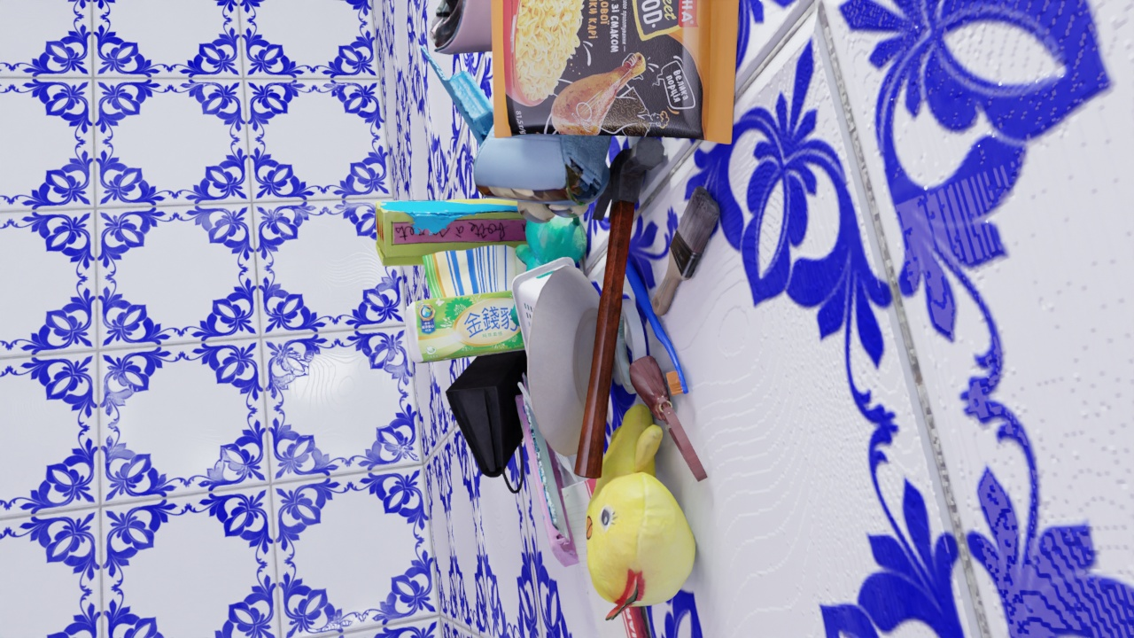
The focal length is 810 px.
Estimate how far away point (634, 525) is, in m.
0.696
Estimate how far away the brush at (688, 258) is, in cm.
68.2
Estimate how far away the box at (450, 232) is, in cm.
112.3
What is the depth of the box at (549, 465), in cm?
104.3
